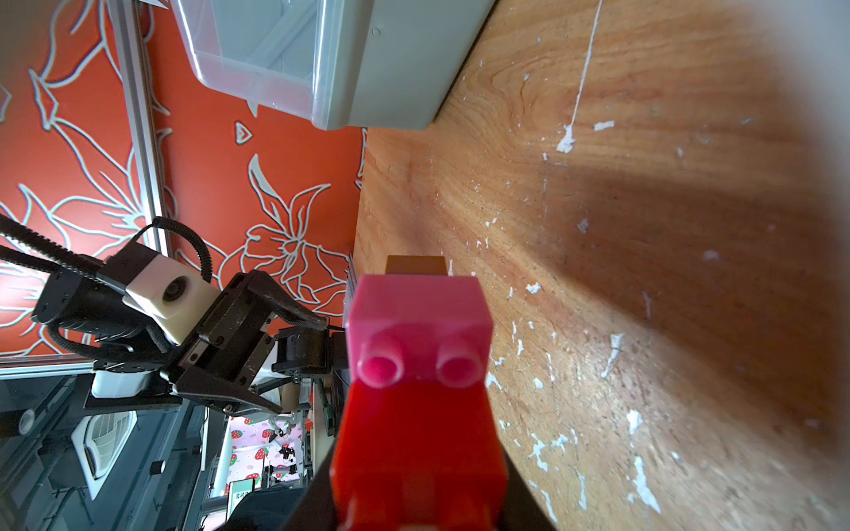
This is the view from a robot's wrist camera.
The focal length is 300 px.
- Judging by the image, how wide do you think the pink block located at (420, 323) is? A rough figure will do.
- To grasp the pink block located at (420, 323), the gripper must open about 3 centimetres.
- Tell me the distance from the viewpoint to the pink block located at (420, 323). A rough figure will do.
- The z-distance from the camera to the pink block located at (420, 323) is 7 centimetres.
